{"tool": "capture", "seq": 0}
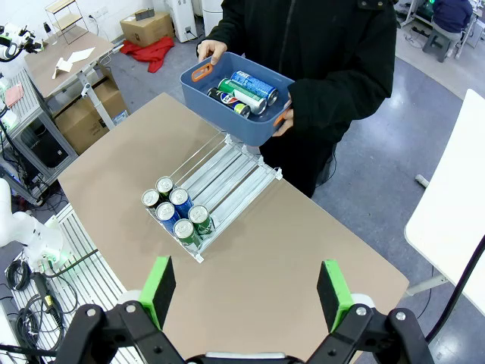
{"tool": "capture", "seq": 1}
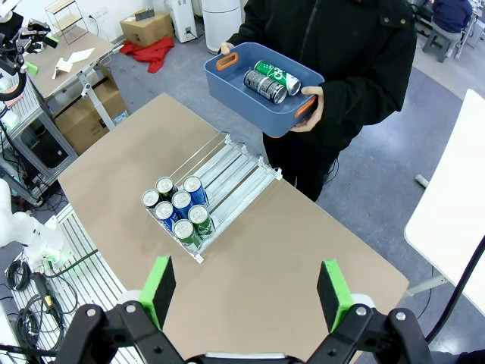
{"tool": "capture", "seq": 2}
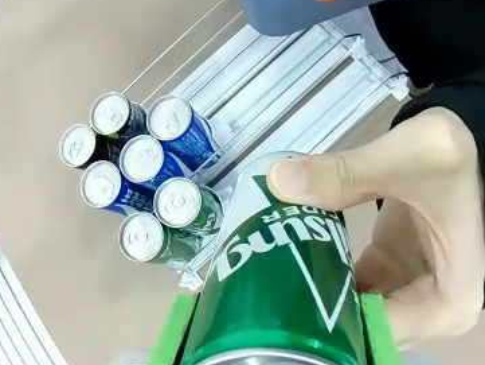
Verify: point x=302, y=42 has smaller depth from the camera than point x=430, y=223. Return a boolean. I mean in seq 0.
true
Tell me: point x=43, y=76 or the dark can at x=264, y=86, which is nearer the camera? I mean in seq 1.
dark can at x=264, y=86
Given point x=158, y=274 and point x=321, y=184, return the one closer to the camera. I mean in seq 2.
point x=321, y=184
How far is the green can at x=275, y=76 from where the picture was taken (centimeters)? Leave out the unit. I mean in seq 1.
67.9
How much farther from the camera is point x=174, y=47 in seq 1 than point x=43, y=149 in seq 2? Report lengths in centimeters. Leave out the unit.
204.1
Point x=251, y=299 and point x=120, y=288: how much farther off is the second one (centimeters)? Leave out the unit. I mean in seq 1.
15.6
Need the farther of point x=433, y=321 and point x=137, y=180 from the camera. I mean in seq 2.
point x=137, y=180
